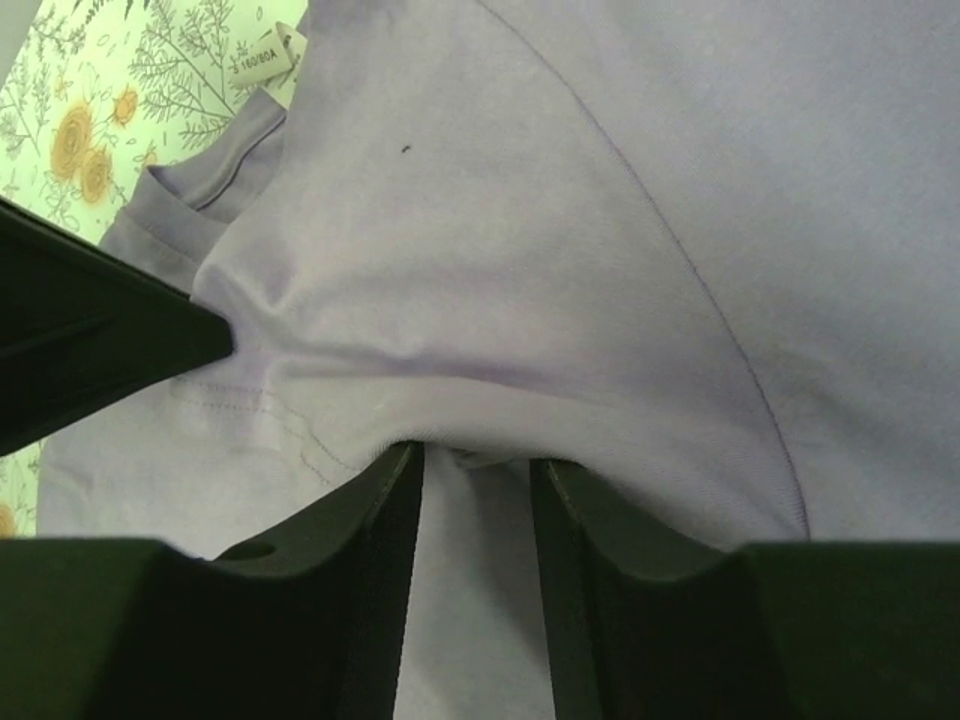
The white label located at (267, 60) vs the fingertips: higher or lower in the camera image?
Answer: higher
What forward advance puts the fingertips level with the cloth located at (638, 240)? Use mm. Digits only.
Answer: 32
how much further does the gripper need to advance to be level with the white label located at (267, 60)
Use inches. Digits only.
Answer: 6.2
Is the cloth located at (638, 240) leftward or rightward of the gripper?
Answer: right
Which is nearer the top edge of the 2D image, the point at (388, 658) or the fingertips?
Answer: the fingertips
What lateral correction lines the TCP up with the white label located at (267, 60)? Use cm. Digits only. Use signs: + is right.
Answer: -8.3
